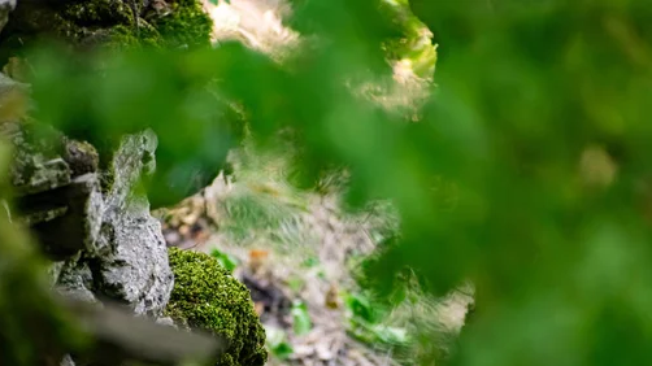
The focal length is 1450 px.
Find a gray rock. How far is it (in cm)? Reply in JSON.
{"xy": [133, 235], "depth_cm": 179.5}
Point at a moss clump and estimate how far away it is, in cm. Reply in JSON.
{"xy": [218, 318], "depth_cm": 191.8}
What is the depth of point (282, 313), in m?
2.65
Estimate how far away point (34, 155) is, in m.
1.44
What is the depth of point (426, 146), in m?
0.97
